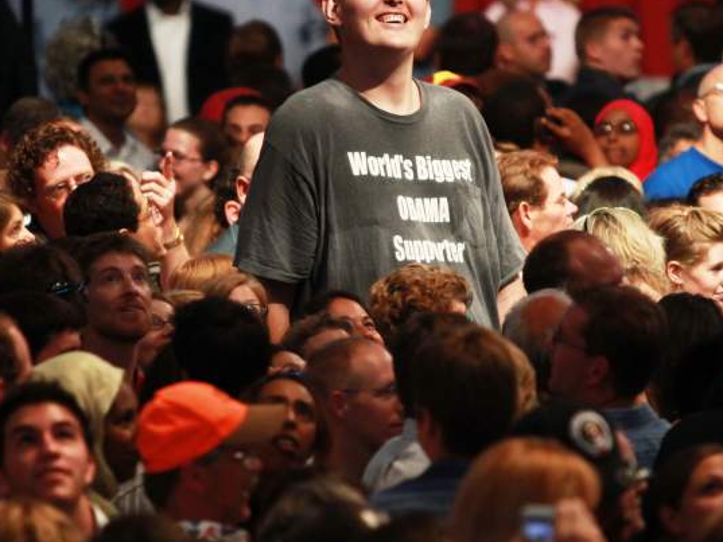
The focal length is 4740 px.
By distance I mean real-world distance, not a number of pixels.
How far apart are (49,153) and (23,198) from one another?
285 millimetres

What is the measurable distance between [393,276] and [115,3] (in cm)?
1237

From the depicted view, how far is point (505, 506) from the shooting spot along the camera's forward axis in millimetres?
9529

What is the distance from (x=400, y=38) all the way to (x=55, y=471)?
3419mm

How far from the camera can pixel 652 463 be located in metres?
12.3

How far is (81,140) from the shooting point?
55.3 ft

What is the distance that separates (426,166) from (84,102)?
7329 millimetres

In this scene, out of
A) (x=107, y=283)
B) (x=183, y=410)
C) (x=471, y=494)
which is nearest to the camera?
(x=471, y=494)

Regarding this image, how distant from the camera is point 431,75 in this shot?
2211 centimetres

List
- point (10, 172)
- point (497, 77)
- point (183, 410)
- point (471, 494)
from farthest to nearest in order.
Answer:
point (497, 77)
point (10, 172)
point (183, 410)
point (471, 494)

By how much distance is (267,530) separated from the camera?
413 inches

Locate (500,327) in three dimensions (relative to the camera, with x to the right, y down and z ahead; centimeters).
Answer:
(42, 17, 1451)

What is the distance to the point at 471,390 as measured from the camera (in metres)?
11.0

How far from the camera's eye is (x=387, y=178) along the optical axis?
46.4 feet

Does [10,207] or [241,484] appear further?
[10,207]

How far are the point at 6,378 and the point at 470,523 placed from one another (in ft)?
8.47

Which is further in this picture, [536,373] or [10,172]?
[10,172]

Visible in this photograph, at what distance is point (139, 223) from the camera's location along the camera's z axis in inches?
635

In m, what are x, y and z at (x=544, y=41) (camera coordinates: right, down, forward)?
(0.90, -1.13, 23.31)

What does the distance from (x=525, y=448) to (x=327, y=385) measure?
283cm

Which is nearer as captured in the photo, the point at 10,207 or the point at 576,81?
the point at 10,207

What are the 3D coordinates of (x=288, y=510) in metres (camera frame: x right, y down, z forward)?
(-0.16, 0.53, 10.50)

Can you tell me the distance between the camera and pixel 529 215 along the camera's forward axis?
54.3 ft
